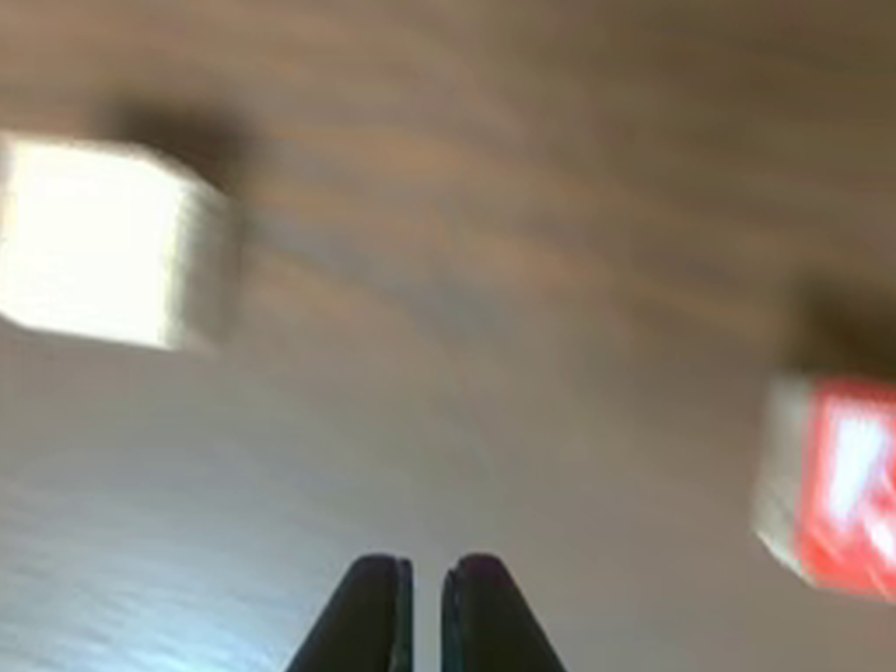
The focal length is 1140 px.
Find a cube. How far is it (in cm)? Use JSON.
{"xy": [880, 470], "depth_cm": 18.1}
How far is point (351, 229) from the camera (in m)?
0.224
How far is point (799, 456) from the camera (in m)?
0.194
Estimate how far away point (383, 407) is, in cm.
21.9
